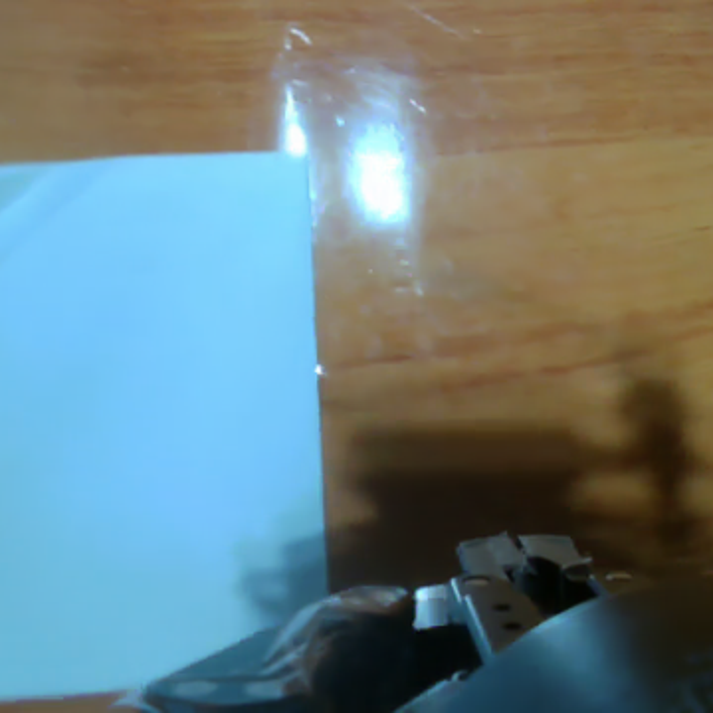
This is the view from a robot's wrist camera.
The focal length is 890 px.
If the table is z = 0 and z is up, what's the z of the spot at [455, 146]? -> Approximately 0.0cm
